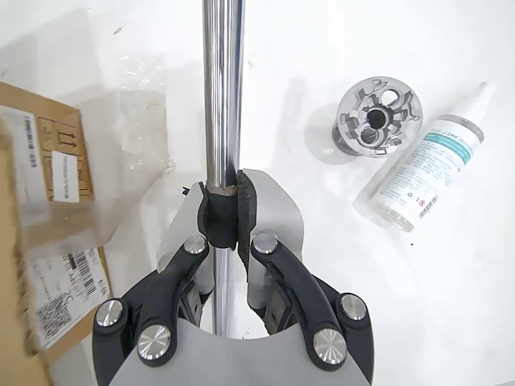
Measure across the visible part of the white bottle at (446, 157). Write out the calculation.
True span: about 3.8 cm
Edge pixels: (421, 138), (461, 169)
Span in pixels = sqrt((461 - 421)^2 + (169 - 138)^2) = 51 px
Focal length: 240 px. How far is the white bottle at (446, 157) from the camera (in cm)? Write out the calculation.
Depth = focal length * true span / span in pixels = 240 * 3.8 / 51 = 17.9 cm
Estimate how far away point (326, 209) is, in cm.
22.7
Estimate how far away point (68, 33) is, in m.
0.273
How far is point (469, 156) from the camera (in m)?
0.175
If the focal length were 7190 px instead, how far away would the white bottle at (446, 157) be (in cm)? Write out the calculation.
Depth = focal length * true span / span in pixels = 7190 * 3.8 / 51 = 535.7 cm
